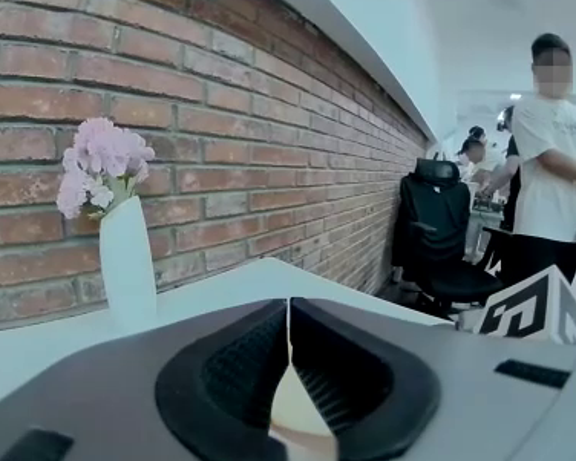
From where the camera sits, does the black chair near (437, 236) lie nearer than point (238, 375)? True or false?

False.

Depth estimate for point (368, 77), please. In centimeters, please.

88.8 cm or so.

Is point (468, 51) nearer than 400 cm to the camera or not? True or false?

True.

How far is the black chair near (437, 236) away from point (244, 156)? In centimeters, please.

The distance is about 137.9 cm.

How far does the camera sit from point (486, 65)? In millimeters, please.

Maybe 1898 mm.

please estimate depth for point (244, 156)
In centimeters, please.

49.0 cm, roughly.

